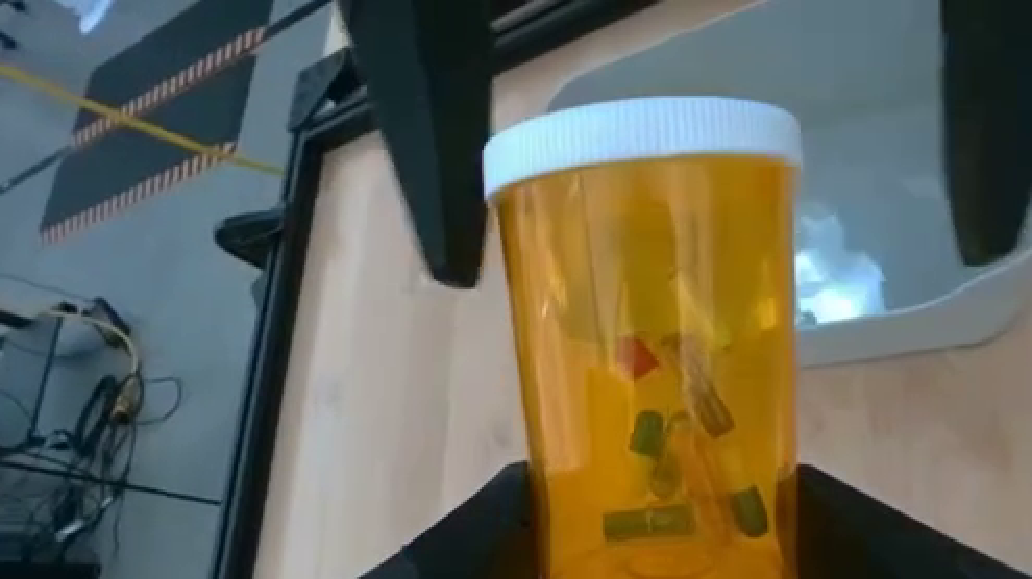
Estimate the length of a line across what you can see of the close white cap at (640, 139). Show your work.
Real size ≈ 4.1 cm
Edges: (484, 155), (798, 124)
Apparent size = √((798 - 484)² + (155 - 124)²) = 316 px
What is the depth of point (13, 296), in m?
3.049
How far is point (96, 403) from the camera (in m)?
2.412
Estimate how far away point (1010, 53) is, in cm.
7.8
